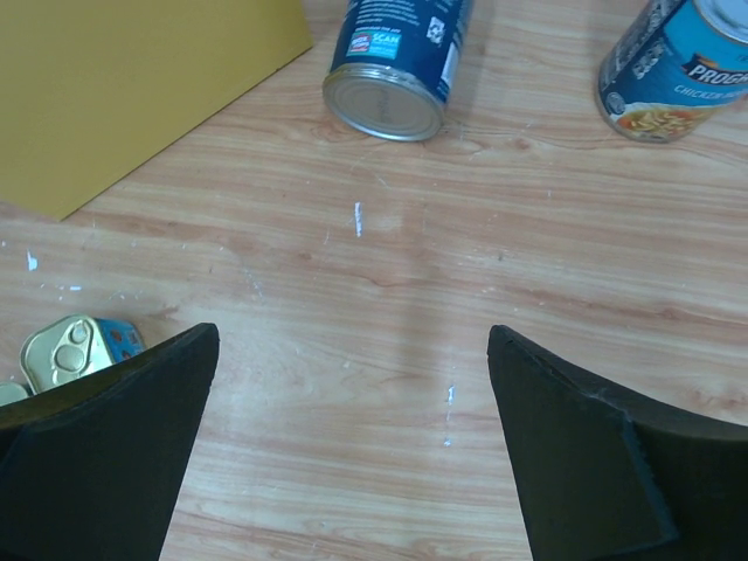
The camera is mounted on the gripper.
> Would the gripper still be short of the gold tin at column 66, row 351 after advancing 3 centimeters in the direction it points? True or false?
True.
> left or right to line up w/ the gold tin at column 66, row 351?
Left.
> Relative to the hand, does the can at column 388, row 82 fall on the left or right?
Right.
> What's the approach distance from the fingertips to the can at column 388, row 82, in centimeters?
~18.0 centimeters.
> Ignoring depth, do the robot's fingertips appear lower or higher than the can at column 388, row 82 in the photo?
Lower.
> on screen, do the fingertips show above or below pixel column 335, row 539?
Above.
